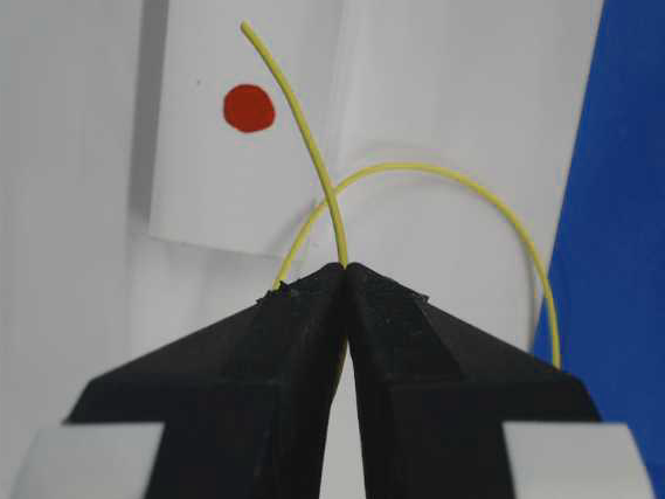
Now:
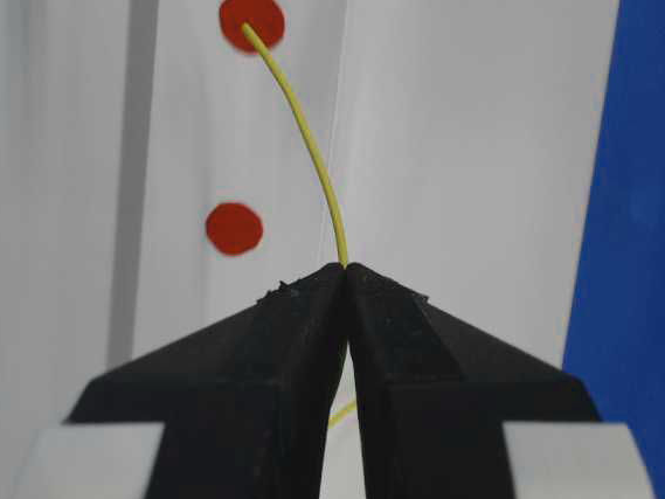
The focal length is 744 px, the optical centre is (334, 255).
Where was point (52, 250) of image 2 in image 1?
out of view
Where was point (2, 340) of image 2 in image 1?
[35, 50]
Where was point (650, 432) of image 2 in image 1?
[659, 166]
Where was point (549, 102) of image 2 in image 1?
out of view
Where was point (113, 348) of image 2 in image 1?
[144, 60]
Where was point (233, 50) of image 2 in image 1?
out of view
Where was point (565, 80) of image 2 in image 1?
out of view
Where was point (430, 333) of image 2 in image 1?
on the gripper
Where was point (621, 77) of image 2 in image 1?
out of view
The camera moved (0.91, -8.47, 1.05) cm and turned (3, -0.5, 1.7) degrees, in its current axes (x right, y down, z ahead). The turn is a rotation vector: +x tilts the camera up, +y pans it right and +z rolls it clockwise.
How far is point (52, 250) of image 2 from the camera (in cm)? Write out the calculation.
Same point in image 1: out of view, so can't triangulate
Depth ~ 24.9 cm
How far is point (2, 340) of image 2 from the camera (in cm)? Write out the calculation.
Same point in image 1: (35, 50)
Lens distortion: small
Corrected for the turn = (35, 50) rotated by (-3, 0.5, -1.7) degrees = (41, 101)
Disparity in y = 101 - 340 = -239 px
Pixels from centre = 101 - 255 = -154 px
Depth = (focal length * move down - pixels from centre * move ahead) / disparity = (744 * (-8.47) - (-154) * 1.05) / (-239) = (-6301.68 - (-161.7)) / (-239) = -6139.98 / (-239) = 25.7 cm
